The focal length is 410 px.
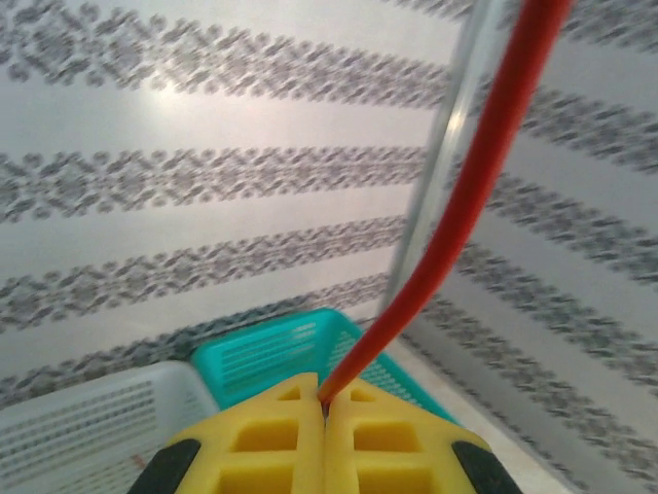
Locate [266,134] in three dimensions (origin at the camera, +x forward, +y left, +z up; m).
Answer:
(0.526, 0.072, 0.151)

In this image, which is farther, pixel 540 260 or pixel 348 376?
pixel 540 260

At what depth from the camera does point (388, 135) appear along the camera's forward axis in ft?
2.160

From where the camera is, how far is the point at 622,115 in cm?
52.2

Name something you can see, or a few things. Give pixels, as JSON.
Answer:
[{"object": "red cable", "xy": [483, 185]}]

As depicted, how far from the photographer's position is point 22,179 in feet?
1.272

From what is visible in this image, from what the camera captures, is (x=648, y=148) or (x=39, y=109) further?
(x=648, y=148)

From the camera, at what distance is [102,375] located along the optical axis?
54.9cm

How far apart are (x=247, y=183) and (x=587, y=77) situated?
19.07 inches

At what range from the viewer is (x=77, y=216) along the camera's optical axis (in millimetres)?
435

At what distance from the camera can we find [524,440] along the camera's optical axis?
711 millimetres

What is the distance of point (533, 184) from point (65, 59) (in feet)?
2.051

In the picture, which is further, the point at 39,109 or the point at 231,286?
the point at 231,286

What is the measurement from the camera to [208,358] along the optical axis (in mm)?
563

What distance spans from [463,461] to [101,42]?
44.9cm

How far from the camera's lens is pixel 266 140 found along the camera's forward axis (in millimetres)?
530

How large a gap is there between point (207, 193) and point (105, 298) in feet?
0.595

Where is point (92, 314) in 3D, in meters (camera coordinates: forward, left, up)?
(0.499, 0.286, -0.080)
